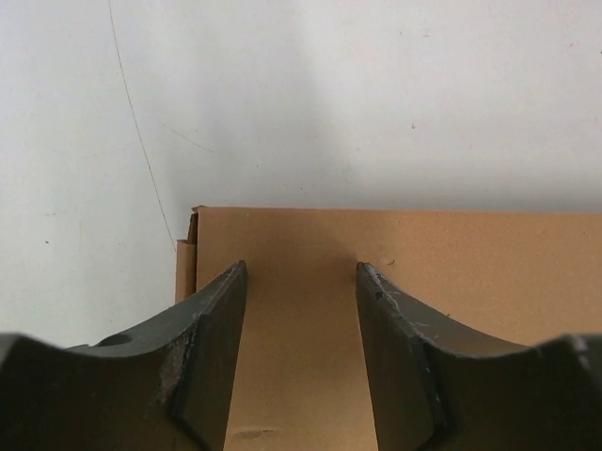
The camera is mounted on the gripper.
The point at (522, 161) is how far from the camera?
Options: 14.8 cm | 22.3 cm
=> 22.3 cm
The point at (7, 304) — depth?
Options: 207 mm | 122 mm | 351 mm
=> 207 mm
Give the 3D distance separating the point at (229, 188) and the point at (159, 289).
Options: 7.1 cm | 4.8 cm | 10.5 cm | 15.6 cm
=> 7.1 cm
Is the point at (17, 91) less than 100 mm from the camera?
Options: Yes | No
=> No
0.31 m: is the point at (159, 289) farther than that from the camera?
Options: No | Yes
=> No
